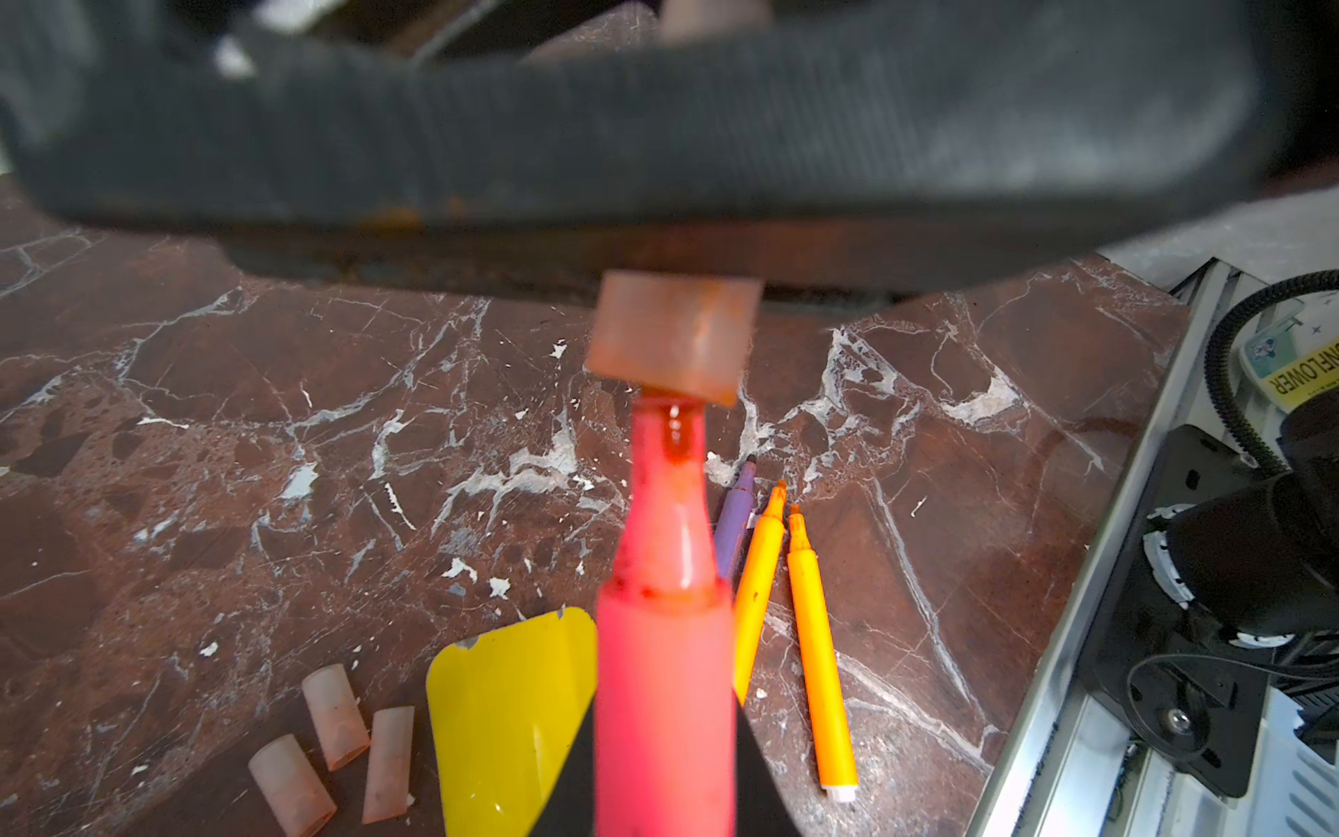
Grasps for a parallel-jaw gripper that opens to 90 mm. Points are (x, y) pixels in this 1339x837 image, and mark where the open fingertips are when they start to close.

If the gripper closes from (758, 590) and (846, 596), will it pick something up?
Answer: No

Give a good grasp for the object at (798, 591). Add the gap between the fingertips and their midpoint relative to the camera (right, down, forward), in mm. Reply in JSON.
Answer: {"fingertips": [[775, 632], [844, 630]], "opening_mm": 36, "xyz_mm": [72, 101, 236]}

